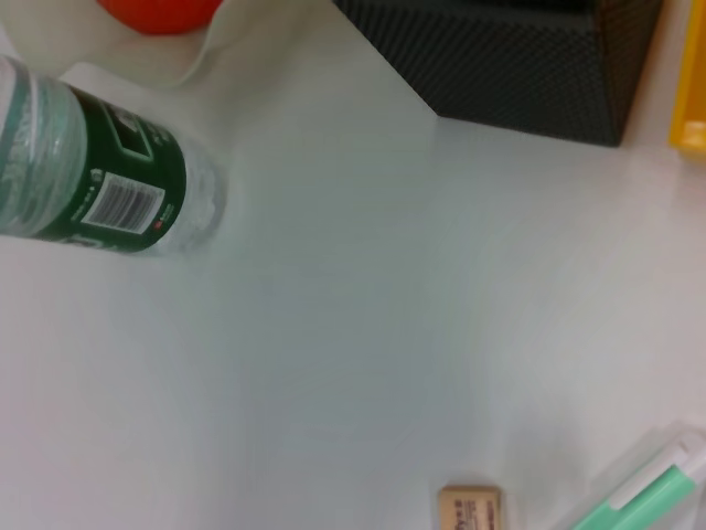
Q1. How much distance separates the camera from the spot at pixel (x=424, y=445)?
A1. 25.2 cm

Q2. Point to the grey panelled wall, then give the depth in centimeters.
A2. not found

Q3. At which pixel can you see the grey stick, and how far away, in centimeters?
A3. not in view

Q4. Estimate how far from the lens the spot at pixel (x=184, y=104) is.
A4. 31.9 cm

Q5. Where in the image do you see an eraser, and how far from the camera (in centimeters)?
A5. (x=471, y=511), 23.2 cm

Q6. Please tell me the depth of the pen holder seen at (x=507, y=56) as seen from the camera.
A6. 17.8 cm

